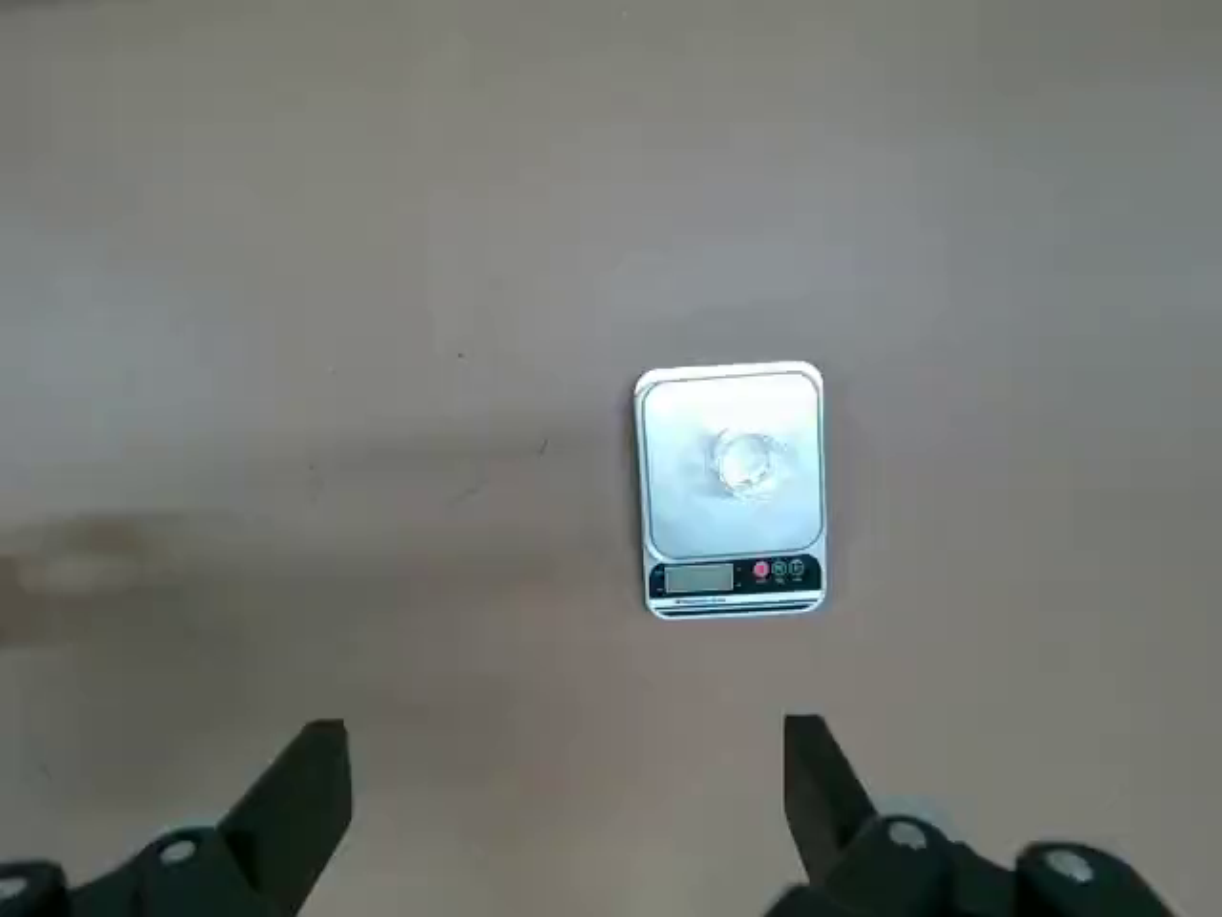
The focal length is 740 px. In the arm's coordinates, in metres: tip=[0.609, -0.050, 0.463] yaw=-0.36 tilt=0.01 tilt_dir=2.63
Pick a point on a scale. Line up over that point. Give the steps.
Scale: pixel (728, 434)
Going straight down, the gripper lands at: (608, 465)
Offset right in the picture ≈ 0.092 m
Offset up in the picture ≈ 0.026 m
Picture right, in the arm's axes = (cos(yaw), sin(yaw)) = (cos(-0.36), sin(-0.36)) = (0.936, -0.352)
Picture up, in the arm's axes = (-sin(yaw), cos(yaw)) = (0.352, 0.936)
Move = offset right × picture right + offset up × picture up = 0.092 × (0.936, -0.352) + 0.026 × (0.352, 0.936) = (0.095, -0.008) m
Target = tip + move = (0.609, -0.050) + (0.095, -0.008) = (0.704, -0.058) m
Length of the move = √(0.095² + (-0.008)²) = 0.095 m
Lined up before the move (within 0.02 m)? 0.095 ≥ 0.02, so no
